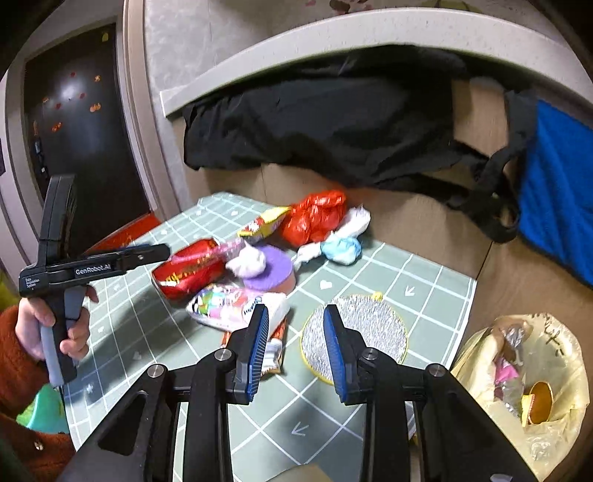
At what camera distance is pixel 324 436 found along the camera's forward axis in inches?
5.58

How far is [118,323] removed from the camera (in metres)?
0.256

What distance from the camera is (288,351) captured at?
0.710ft

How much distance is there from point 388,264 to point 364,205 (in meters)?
0.098

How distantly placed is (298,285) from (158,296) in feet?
0.709

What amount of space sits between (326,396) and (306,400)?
18 mm

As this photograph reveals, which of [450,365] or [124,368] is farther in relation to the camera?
[124,368]

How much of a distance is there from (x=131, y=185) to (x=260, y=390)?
2246mm

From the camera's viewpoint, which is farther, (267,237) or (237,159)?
(237,159)

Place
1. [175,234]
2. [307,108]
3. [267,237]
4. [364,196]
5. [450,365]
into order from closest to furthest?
[450,365] → [307,108] → [364,196] → [267,237] → [175,234]

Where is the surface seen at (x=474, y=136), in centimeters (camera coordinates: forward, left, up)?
(16.7, -19.6, 12.5)

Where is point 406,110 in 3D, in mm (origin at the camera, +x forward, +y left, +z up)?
(197, -124, 158)

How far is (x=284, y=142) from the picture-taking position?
33.0cm

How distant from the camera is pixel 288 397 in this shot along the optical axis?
0.176 meters

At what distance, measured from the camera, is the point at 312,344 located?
21.1 centimetres

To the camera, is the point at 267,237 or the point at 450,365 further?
the point at 267,237

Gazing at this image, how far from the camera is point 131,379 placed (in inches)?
7.34

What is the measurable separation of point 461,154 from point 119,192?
235.1 centimetres

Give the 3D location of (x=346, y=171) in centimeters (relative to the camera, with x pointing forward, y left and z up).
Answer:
(28.3, -6.8, 10.6)

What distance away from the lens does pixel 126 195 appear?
1.677m

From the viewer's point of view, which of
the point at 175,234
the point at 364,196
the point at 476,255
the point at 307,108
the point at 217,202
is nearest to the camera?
the point at 476,255

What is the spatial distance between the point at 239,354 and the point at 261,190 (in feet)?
1.514

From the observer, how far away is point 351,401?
2.51 inches
